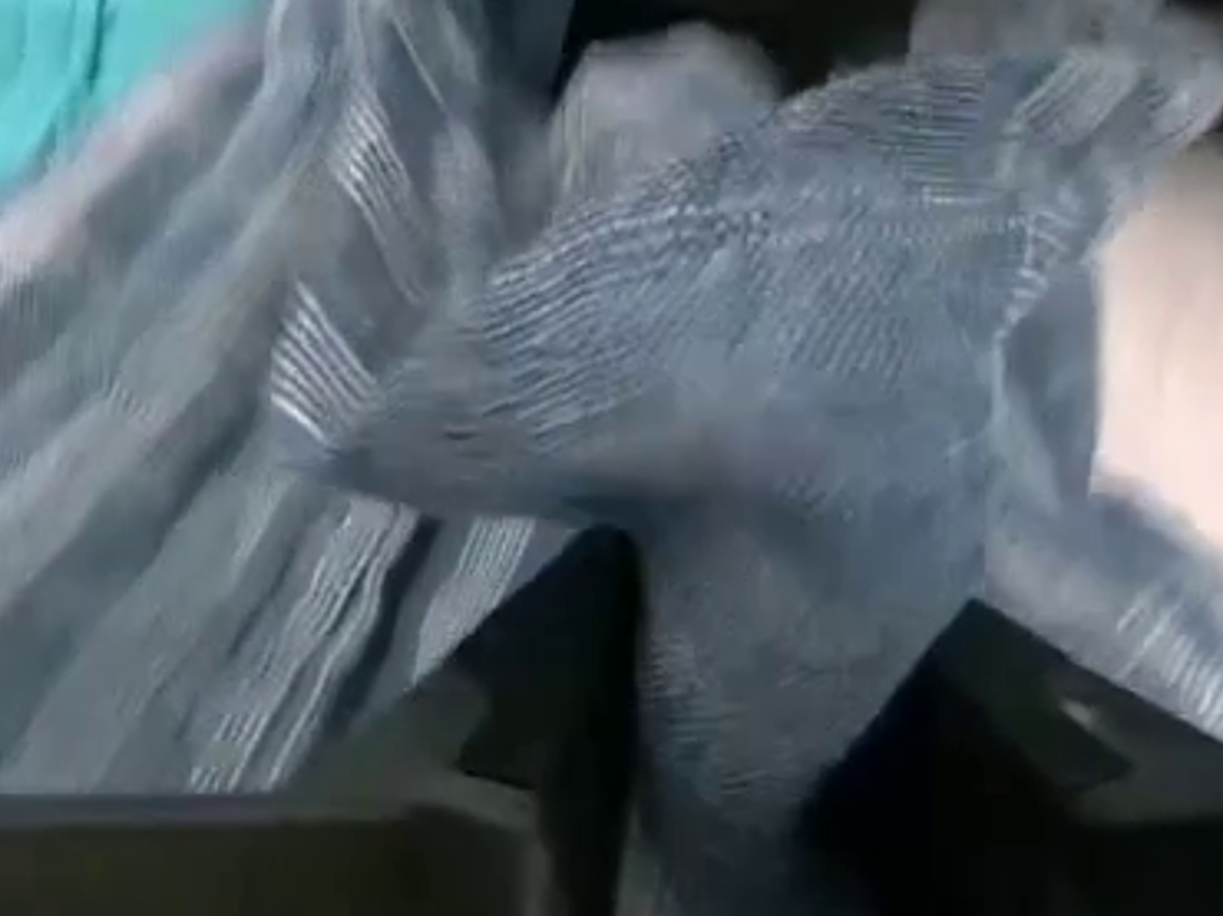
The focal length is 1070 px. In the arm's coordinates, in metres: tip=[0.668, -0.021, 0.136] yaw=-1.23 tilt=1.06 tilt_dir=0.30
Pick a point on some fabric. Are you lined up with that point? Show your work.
Fabric: pixel (675, 305)
Going straight down, the gripper lands at: (722, 580)
Gap right in the picture ≈ -0.009 m
Gap up in the picture ≈ -0.001 m
Picture right, in the arm's axes = (cos(yaw), sin(yaw)) = (cos(-1.23), sin(-1.23)) = (0.334, -0.942)
Picture up, in the arm's axes = (-sin(yaw), cos(yaw)) = (0.942, 0.334)
Move = gap right * picture right + gap up * picture up = -0.009 * (0.334, -0.942) + (-0.001) * (0.942, 0.334) = (-0.004, 0.008) m
Target = tip + move = (0.668, -0.021) + (-0.004, 0.008) = (0.664, -0.013) m
Distance to move = sqrt((-0.004)^2 + 0.008^2) = 0.009 m
Lined up (within 0.02 m)? 0.009 < 0.02, so yes
